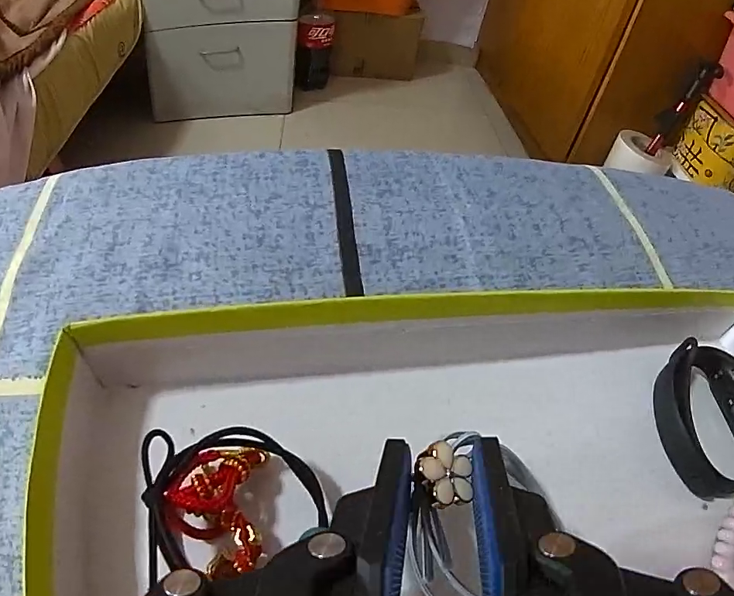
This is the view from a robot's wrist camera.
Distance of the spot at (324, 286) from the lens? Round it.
~18 cm
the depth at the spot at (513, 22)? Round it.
~118 cm
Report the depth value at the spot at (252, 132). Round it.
~115 cm
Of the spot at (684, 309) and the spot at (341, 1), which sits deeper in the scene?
The spot at (341, 1)
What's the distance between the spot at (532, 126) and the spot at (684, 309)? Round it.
~111 cm
